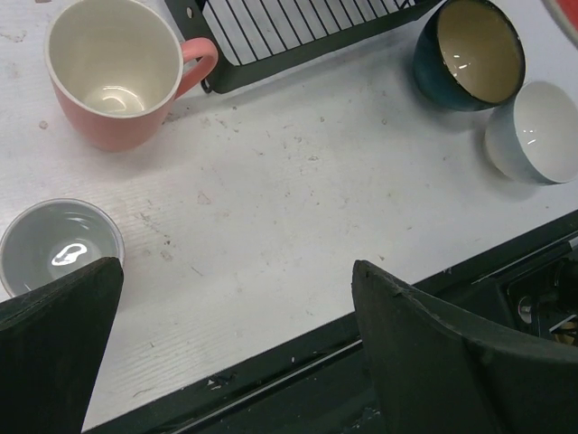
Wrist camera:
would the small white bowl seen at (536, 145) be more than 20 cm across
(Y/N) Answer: N.
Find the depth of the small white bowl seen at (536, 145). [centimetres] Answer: Approx. 46.7 cm.
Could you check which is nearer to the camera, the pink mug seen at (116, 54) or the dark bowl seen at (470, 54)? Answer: The pink mug.
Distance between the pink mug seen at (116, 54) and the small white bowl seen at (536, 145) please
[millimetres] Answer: Approx. 481 mm.
